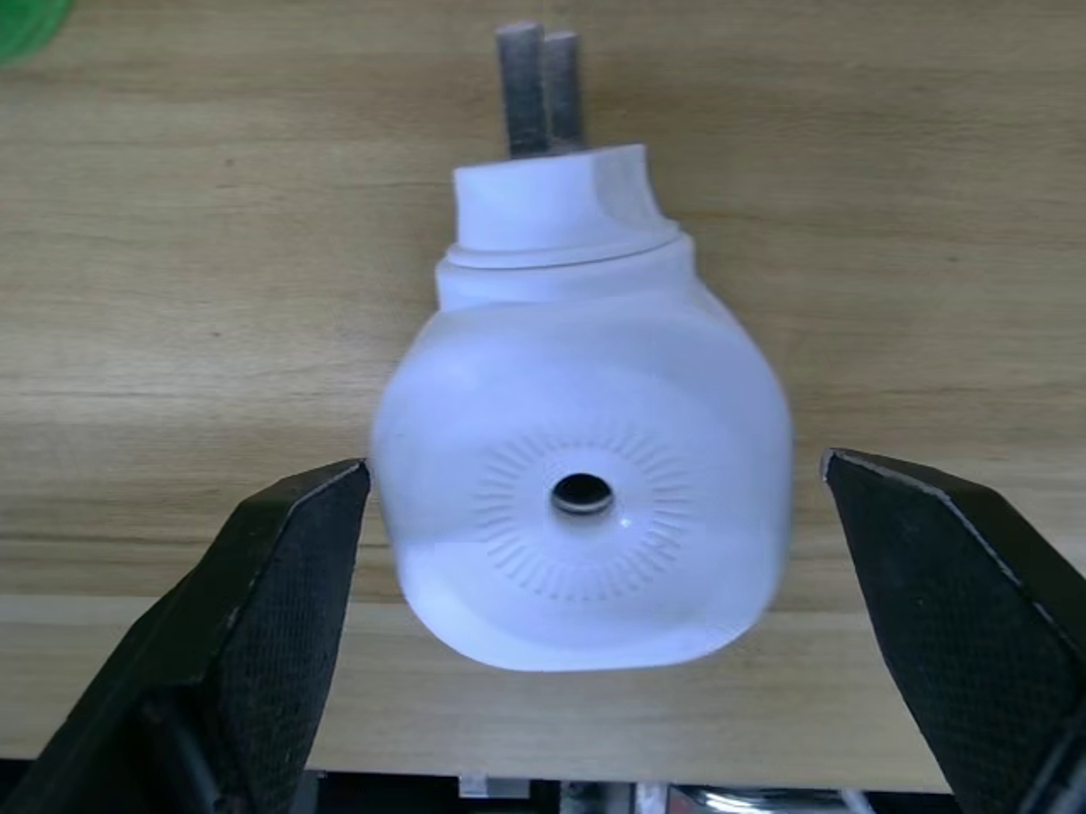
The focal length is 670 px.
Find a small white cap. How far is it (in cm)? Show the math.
Position in the image: (574, 207)
Endpoints: (459, 223), (654, 196)
Apparent size = √((654 - 459)² + (223 - 196)²) = 197 px
Physical size ≈ 2.5 cm
Depth = focal length · physical size / apparent size = 670 · 2.5 / 197 = 8.5 cm
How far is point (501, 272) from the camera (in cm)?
8.2
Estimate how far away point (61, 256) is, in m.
0.11
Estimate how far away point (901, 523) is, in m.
0.08
